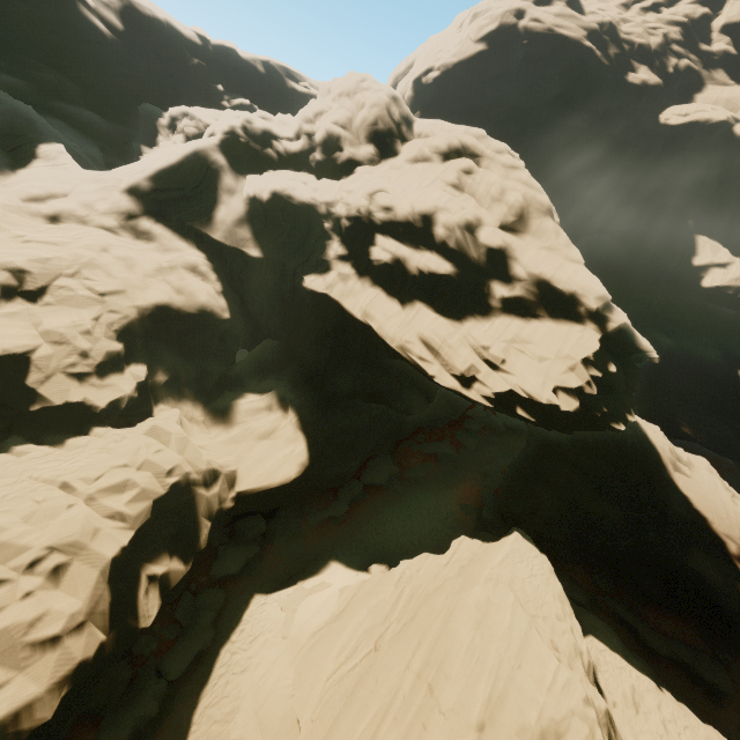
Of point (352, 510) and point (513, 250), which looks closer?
point (513, 250)

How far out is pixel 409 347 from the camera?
20969mm

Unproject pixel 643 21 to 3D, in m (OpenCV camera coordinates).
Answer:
(44.53, -56.77, 60.25)

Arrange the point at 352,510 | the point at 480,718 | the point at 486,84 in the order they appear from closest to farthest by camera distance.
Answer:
1. the point at 480,718
2. the point at 352,510
3. the point at 486,84

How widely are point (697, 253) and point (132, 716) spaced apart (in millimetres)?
69890

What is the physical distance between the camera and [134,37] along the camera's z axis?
3988 cm

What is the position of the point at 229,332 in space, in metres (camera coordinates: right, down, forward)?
(-10.03, -2.68, 26.42)

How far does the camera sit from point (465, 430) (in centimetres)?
4356

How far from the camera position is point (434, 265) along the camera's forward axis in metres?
22.4

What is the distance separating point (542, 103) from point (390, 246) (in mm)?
54536

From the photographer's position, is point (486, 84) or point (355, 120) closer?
point (355, 120)

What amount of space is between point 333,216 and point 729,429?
53.2 metres

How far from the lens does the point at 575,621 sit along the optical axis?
49.9 feet

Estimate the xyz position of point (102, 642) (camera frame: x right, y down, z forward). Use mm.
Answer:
(-9111, 9268, 12594)

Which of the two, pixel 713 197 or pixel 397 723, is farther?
pixel 713 197

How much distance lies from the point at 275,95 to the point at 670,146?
58.2 m

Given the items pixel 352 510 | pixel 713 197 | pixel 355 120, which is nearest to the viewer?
pixel 352 510

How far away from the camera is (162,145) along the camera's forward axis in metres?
35.0

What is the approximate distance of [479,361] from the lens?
66.1 feet

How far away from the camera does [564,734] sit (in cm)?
1120

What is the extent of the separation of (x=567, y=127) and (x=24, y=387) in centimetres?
7215

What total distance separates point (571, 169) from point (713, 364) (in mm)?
35178

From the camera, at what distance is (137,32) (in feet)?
132
